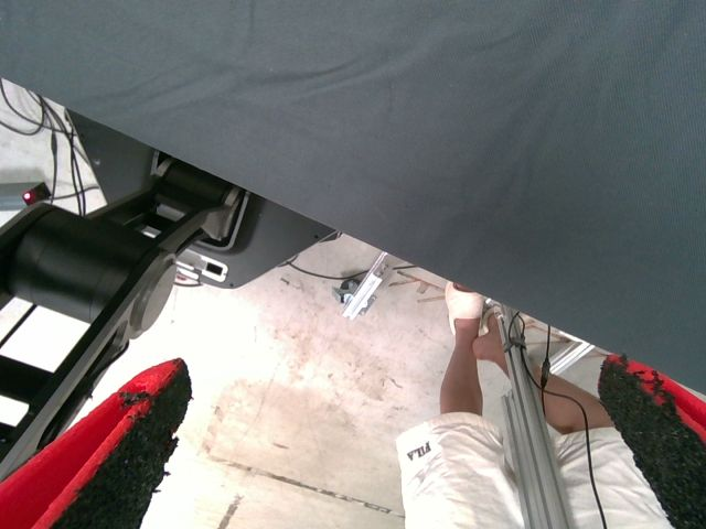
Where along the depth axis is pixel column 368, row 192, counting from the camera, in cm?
25.7
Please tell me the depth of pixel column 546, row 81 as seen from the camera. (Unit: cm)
21.8
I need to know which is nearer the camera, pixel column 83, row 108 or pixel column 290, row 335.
pixel column 83, row 108
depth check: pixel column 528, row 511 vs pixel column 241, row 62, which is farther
pixel column 528, row 511
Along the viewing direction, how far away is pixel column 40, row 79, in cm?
23.1
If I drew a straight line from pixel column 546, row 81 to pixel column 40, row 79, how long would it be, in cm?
27.3
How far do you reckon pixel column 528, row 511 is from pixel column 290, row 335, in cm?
88.0
